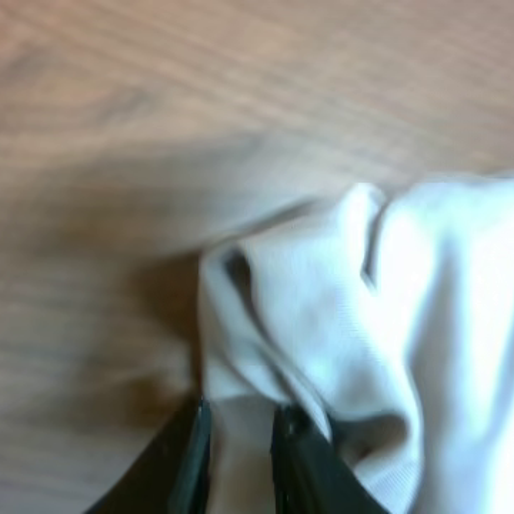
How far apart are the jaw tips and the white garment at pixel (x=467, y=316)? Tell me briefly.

I'd put it at 7.4 cm.

